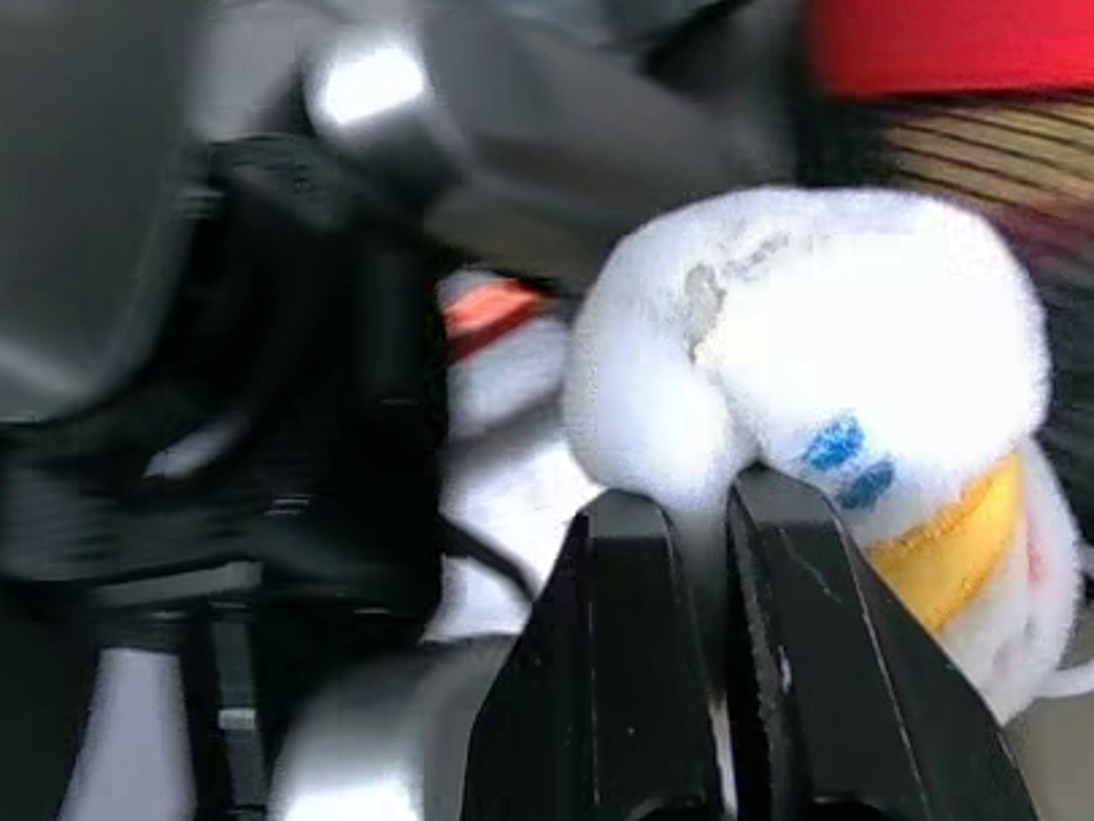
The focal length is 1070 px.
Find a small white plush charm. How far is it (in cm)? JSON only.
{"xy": [814, 395], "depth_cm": 9.4}
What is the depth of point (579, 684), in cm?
7.0
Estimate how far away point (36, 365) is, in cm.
15.8
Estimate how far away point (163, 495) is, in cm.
23.9
